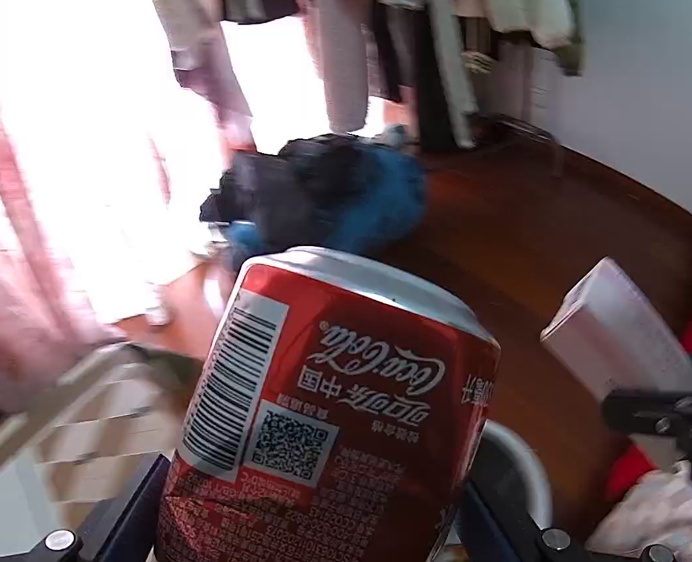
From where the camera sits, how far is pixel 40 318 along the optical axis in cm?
80.2

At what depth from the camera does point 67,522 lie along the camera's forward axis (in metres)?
0.269

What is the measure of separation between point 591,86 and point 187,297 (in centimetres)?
177.6

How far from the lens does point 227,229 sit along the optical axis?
1084 millimetres

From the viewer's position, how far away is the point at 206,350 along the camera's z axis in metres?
1.002

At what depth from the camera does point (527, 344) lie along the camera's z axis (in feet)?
3.017

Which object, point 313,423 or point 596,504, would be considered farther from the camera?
point 596,504

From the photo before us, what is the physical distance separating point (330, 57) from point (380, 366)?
989mm

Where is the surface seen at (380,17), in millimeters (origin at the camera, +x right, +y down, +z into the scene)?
(133, -874, 1130)

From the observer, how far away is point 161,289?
1.211 meters

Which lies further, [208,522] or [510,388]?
[510,388]

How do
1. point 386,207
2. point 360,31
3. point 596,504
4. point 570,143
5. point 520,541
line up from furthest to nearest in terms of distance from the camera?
point 570,143, point 386,207, point 360,31, point 596,504, point 520,541

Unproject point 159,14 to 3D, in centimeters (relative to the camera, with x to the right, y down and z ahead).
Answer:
(-36.6, -59.3, 66.4)

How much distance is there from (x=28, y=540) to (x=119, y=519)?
0.379m

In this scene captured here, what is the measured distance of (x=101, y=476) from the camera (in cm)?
30.8

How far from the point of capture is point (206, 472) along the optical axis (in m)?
0.072

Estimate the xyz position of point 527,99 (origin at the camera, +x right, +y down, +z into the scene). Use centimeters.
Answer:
(81.8, -83.6, 156.8)

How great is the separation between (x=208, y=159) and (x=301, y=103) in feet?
1.253

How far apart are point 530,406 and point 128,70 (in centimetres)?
121.5

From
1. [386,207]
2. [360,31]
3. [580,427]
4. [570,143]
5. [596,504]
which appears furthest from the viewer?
[570,143]

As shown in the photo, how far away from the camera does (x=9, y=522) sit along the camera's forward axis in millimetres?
260

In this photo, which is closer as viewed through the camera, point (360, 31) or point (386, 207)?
point (360, 31)

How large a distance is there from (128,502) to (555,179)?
180.9 centimetres
